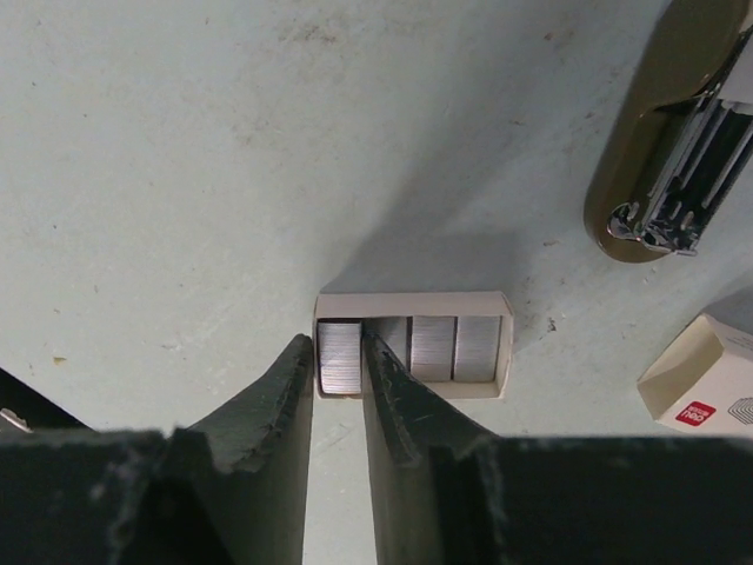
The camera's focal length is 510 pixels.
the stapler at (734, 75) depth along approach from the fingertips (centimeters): 1.5
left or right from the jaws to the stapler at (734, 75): right
